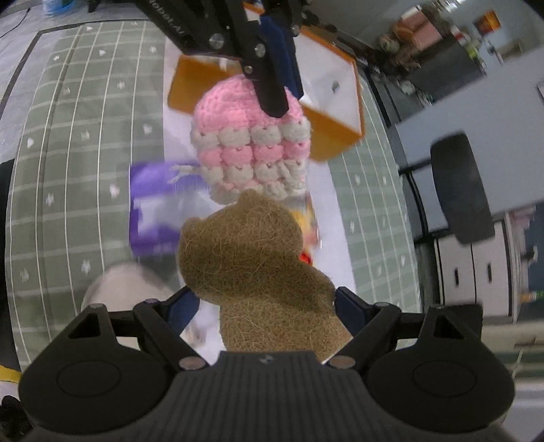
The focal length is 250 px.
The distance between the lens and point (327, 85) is 490 mm.
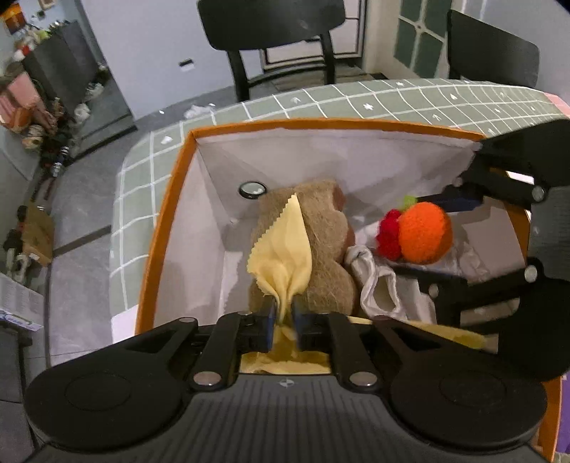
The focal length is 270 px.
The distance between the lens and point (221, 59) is 1386 mm.
